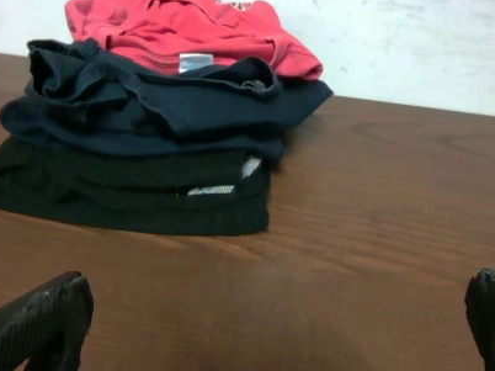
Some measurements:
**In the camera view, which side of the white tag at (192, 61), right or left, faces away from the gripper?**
left

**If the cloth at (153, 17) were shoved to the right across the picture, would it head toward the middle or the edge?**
the middle

